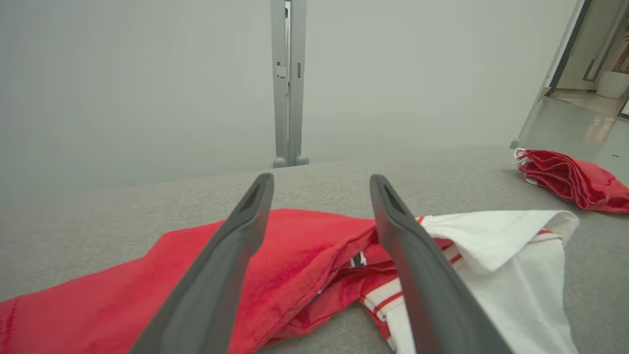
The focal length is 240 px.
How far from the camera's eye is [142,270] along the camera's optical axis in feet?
0.544

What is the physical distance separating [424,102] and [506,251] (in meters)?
0.711

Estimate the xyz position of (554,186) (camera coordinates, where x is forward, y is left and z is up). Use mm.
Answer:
(359, -375, -27)

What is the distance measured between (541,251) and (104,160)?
31.20 inches

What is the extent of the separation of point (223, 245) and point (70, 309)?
6.59 inches

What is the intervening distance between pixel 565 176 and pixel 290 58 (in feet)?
1.894

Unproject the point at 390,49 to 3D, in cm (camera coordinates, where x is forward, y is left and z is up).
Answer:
(65.1, -21.0, 32.9)

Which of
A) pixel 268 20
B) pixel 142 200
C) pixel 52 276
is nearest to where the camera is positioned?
pixel 52 276

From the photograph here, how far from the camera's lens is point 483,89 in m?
0.816

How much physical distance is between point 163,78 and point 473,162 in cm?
68.3

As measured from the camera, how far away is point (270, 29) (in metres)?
0.545

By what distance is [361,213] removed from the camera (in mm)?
297

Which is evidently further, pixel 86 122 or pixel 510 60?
pixel 510 60

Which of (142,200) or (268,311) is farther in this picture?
(142,200)

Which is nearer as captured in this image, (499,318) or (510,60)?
(499,318)

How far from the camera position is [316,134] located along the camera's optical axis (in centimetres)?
71.3

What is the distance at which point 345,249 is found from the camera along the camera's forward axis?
164 mm

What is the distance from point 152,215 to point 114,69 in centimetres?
41.1

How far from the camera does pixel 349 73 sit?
0.651 meters

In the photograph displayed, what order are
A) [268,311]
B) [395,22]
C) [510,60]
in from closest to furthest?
[268,311], [395,22], [510,60]

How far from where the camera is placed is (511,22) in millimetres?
721

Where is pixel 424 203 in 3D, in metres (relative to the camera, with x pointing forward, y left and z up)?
(0.325, -0.150, -0.047)

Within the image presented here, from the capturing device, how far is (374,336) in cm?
17.7
